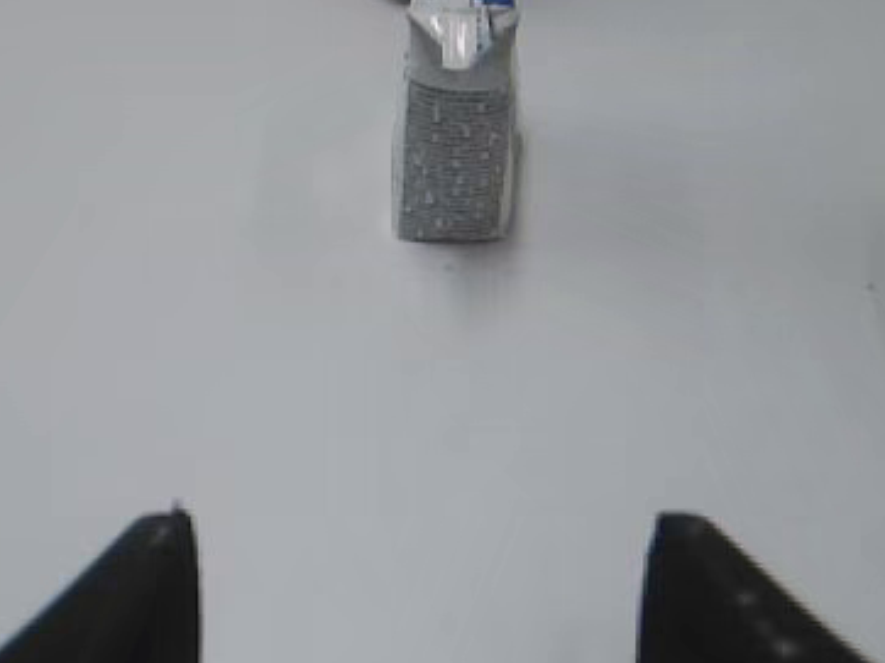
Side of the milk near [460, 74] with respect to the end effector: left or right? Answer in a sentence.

The milk near [460, 74] is positioned to the gripper's right.

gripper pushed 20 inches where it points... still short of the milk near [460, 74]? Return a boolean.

false

